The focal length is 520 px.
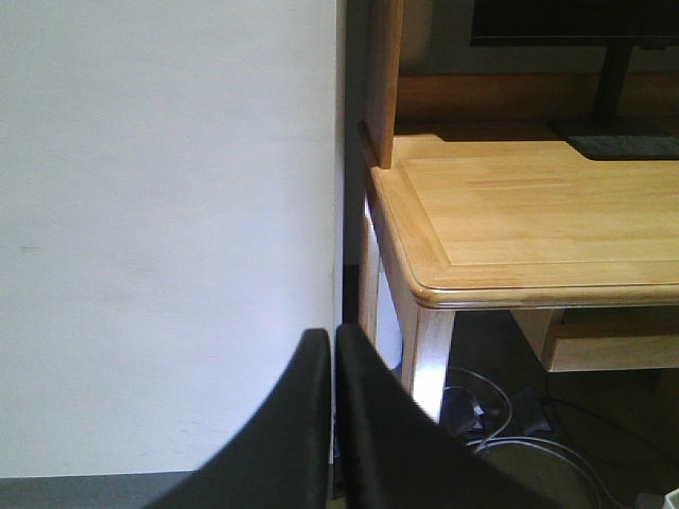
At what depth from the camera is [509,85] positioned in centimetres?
91.0

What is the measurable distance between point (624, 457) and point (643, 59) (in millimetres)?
865

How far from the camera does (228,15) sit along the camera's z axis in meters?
0.633

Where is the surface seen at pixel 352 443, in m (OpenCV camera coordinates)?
(0.004, 0.032, 0.081)

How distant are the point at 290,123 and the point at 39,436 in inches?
28.75

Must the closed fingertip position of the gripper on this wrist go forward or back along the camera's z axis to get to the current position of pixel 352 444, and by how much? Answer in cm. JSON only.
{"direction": "back", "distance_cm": 4.0}

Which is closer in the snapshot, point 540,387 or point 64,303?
point 64,303

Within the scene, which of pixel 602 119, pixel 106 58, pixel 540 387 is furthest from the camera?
pixel 540 387

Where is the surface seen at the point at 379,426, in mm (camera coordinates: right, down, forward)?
(8, 29, 77)

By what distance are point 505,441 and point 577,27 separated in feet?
3.022

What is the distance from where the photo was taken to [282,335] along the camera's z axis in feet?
2.858

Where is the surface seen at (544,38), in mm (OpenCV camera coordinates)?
(305, -272, 744)

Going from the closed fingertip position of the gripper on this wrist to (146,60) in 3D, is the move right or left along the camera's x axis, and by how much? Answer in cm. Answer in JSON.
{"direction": "left", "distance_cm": 22.3}

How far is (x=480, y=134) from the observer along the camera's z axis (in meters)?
0.873

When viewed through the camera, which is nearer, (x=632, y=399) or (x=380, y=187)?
(x=380, y=187)

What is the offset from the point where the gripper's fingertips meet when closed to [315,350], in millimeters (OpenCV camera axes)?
(-3, -7, -18)

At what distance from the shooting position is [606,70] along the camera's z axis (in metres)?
0.854

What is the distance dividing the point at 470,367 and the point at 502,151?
0.821m

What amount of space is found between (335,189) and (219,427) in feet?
1.674

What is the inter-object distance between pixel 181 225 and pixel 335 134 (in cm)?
26.0

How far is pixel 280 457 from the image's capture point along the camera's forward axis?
69 millimetres

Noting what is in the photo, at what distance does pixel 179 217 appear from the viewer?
0.758 metres

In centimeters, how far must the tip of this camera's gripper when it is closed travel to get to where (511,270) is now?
43.4

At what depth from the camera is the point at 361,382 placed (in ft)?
0.298

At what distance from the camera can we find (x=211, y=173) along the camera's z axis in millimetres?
728

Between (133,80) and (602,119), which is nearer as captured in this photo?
(133,80)

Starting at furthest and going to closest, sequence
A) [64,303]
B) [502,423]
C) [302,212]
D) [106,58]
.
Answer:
[502,423] > [64,303] > [302,212] > [106,58]
